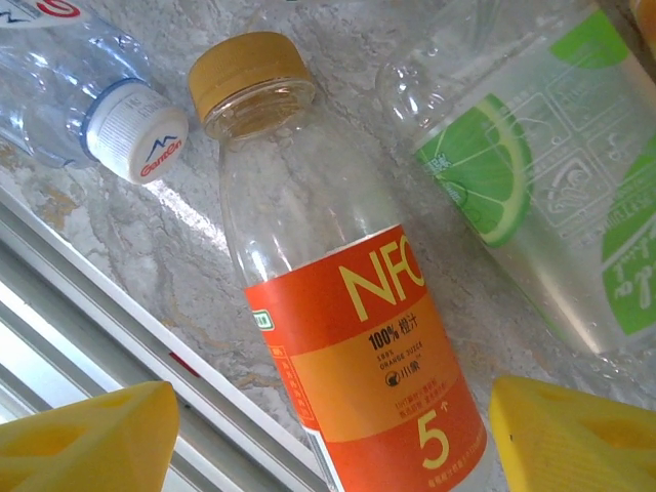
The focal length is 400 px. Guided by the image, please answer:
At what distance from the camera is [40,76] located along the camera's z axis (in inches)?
4.77

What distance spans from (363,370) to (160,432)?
0.053 meters

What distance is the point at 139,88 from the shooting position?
5.29 inches

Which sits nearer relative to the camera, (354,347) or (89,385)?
(354,347)

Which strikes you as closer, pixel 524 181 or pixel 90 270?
pixel 524 181

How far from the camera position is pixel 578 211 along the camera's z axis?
0.100 meters

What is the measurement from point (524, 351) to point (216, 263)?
0.445 feet

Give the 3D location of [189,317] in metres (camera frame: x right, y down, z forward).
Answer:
(-0.065, 0.033, 0.184)

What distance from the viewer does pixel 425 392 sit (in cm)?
11.4

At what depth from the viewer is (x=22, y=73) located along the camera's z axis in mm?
119

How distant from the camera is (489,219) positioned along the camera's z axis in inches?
4.36

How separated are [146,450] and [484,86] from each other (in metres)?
0.112

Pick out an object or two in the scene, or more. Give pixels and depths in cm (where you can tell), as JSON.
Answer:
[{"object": "clear green-label bottle", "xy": [533, 195]}, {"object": "clear white-cap bottle", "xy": [62, 82]}, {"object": "clear plastic orange-label bottle", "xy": [349, 338]}, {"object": "aluminium rail", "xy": [103, 338], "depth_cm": 19.7}]

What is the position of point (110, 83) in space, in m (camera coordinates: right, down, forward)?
(-0.072, -0.053, 0.130)

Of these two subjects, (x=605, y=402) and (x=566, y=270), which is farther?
(x=566, y=270)

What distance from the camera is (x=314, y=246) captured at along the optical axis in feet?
0.373

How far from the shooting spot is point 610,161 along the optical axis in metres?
0.095

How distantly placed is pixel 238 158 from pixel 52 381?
166 millimetres
